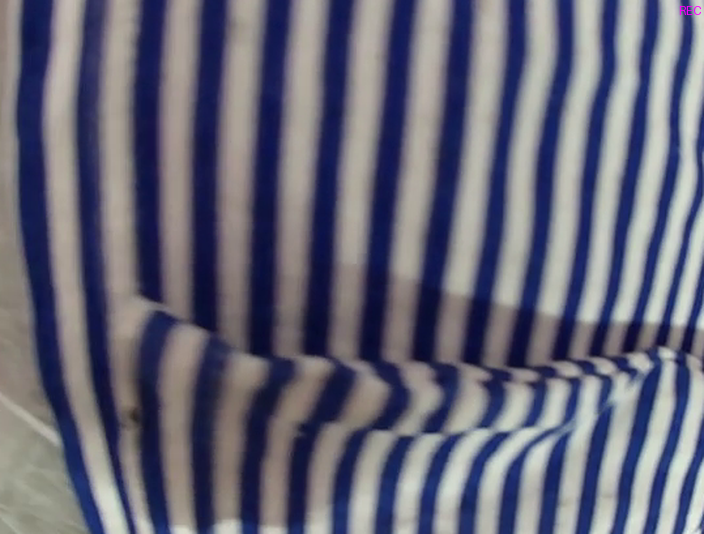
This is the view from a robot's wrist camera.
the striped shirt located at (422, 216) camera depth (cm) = 8.9
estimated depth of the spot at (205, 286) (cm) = 8.7
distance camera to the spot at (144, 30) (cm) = 7.3
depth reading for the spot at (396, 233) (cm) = 9.0
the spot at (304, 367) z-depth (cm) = 9.1
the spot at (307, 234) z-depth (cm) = 8.7
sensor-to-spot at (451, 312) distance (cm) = 9.6
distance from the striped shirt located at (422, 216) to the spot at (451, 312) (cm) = 1.9
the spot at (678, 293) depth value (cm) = 10.4
